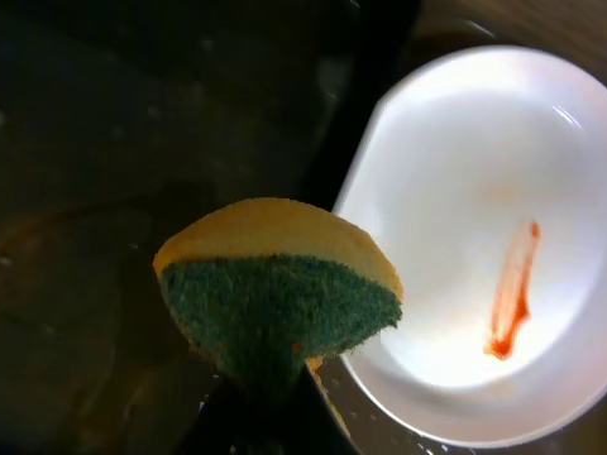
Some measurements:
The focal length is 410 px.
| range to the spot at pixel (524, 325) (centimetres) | 23.1 |
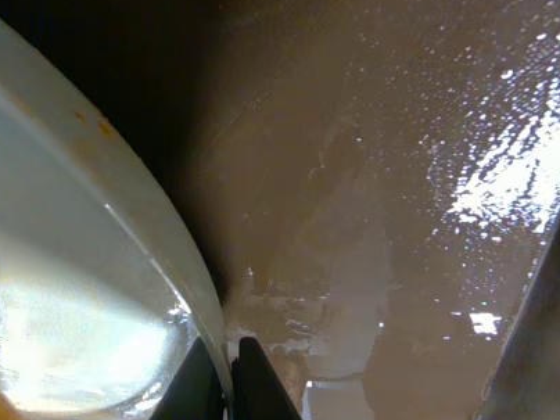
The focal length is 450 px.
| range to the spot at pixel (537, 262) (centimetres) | 9.2 |
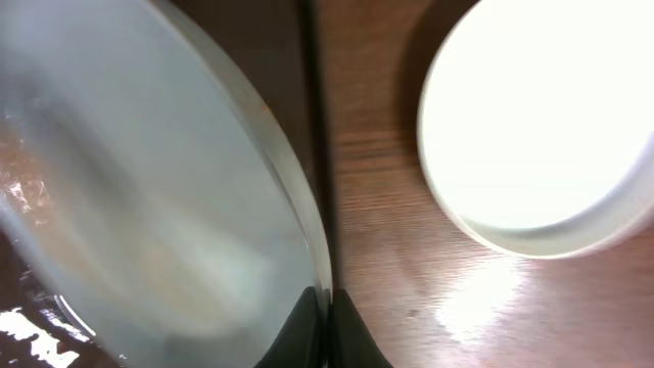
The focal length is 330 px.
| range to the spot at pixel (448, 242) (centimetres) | 24.7 |
